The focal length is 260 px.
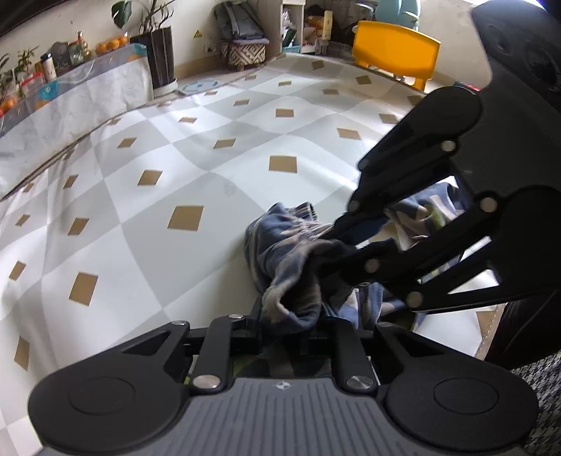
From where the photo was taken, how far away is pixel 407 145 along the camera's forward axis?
4.82 inches

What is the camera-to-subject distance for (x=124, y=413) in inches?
1.62

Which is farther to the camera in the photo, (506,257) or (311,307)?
(311,307)

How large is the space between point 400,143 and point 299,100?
58.3 centimetres

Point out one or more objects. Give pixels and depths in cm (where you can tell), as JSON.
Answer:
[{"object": "crumpled blue patterned garment", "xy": [288, 260]}, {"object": "yellow chair", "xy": [396, 53], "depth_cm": 61.9}]

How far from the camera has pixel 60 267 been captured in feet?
0.944

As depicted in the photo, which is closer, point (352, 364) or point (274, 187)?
point (352, 364)

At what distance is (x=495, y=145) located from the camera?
8.7 centimetres

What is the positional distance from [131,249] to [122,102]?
4.614 feet

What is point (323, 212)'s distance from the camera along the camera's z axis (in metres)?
0.335

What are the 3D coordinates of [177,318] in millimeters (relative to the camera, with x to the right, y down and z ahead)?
(-107, 77, 245)

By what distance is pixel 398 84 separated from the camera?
0.632 metres

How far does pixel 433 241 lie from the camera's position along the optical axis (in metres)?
0.098

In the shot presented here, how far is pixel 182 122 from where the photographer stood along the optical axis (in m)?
0.586

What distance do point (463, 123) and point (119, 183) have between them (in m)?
0.533

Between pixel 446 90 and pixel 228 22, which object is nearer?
pixel 446 90

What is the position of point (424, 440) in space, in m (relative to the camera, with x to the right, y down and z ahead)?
(0.029, 0.040, 0.036)

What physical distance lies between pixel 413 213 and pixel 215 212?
26.1 cm
